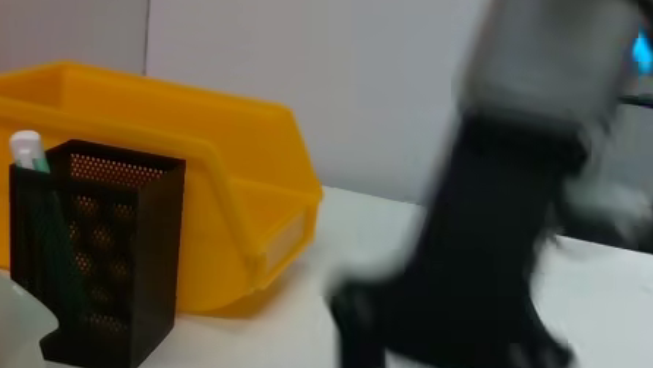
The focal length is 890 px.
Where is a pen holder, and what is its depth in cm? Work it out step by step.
Pixel: (95, 254)
Endpoints: (84, 367), (99, 143)
Apparent size = sqrt((99 - 84)^2 + (367 - 143)^2) = 225 px
True size ≈ 13.1 cm
Depth = focal length * true size / apparent size = 890 * 13.1 / 225 = 51.8 cm
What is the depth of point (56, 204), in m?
0.46
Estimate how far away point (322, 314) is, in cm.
60.5
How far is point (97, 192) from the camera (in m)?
0.46
